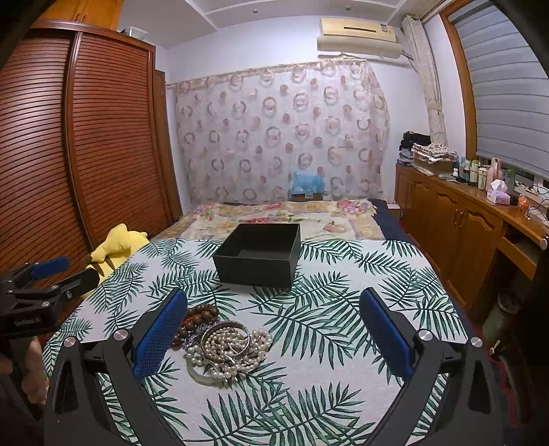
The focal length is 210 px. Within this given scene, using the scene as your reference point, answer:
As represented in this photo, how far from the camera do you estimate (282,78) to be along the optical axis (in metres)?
1.730

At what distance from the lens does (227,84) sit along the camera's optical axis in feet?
5.923

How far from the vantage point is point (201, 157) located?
2.170 m

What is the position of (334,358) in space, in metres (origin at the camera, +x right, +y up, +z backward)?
(0.071, -0.148, -0.208)

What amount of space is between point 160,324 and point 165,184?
1.546 m

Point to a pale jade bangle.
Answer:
(202, 374)

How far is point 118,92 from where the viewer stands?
0.779 metres

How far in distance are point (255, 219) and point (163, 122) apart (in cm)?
164.7

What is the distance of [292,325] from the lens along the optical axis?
0.263 meters

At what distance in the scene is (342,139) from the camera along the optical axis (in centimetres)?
190.7

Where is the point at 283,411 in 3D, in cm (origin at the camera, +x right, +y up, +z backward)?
(1.0, -18.0, -15.5)

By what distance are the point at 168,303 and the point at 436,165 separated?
5.996 ft

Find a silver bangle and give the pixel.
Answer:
(225,331)

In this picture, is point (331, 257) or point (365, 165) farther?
point (365, 165)

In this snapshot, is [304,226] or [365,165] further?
[365,165]

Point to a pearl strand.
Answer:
[233, 347]

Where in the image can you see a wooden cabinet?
[456, 219]

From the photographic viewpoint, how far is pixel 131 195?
105.0cm

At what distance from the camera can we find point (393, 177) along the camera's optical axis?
197.1cm

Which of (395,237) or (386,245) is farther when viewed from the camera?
(395,237)

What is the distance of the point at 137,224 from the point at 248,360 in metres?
1.211
